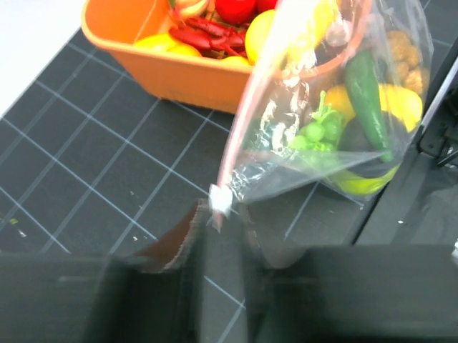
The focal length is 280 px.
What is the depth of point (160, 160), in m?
0.486
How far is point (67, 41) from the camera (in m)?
0.626
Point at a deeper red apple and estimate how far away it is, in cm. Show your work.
Location: (236, 12)
Endpoints: (217, 12), (255, 12)
Size in pixels = 255 - 217 = 38 px
Physical size ≈ 6.5 cm
Depth = focal length × physical size / size in pixels = 280 × 6.5 / 38 = 47.9 cm
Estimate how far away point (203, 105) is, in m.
0.470
